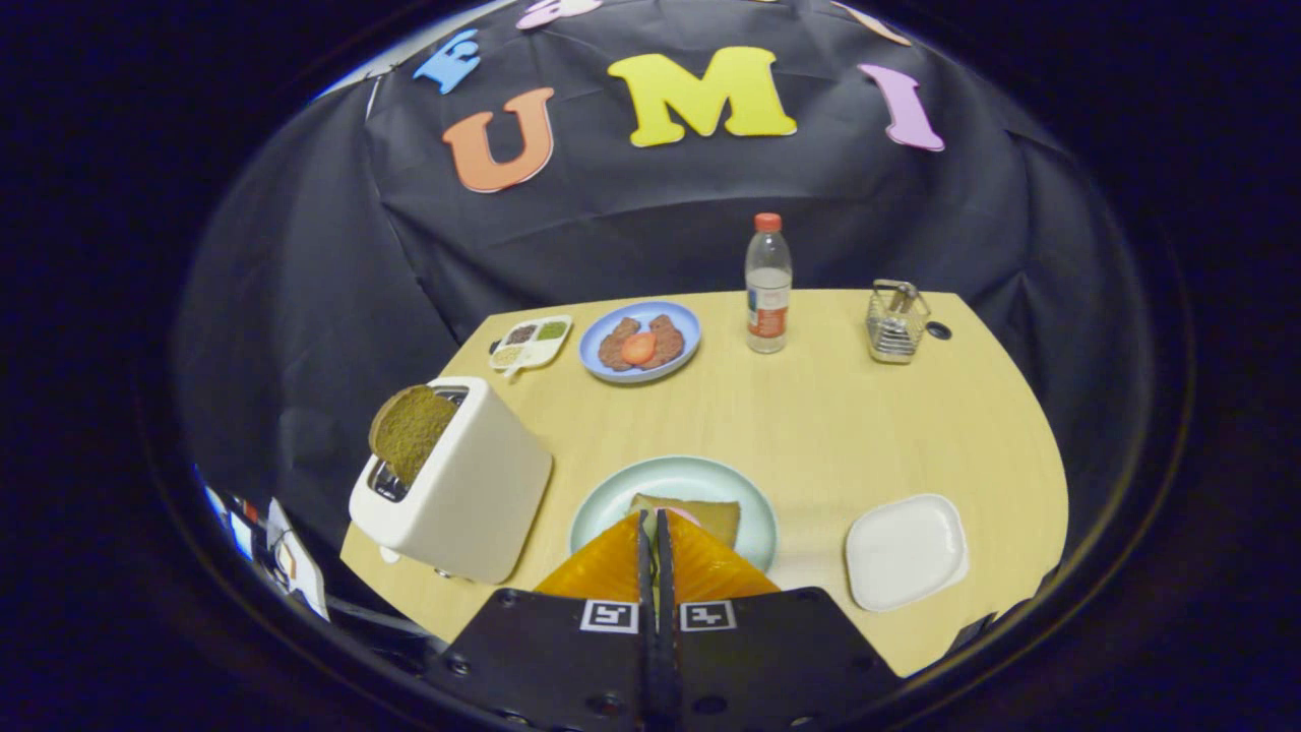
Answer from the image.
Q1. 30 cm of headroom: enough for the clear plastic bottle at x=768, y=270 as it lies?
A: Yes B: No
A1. A

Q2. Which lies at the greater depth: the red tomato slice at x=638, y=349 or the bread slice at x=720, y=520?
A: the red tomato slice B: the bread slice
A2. A

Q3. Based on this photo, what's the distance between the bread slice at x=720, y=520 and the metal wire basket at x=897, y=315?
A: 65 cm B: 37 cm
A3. B

